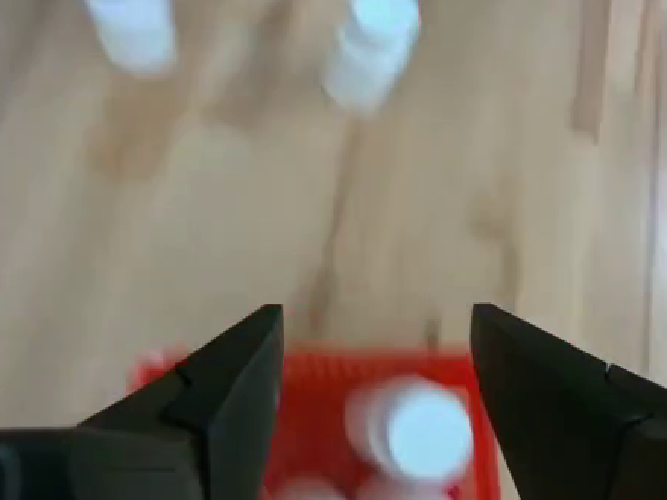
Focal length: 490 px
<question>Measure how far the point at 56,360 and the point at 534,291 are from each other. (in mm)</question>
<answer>260 millimetres.</answer>
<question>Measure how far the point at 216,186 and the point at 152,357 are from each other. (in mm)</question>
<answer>95 millimetres.</answer>
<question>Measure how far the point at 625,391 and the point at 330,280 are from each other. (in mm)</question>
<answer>209 millimetres.</answer>
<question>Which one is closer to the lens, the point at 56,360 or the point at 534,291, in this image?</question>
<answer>The point at 56,360.</answer>
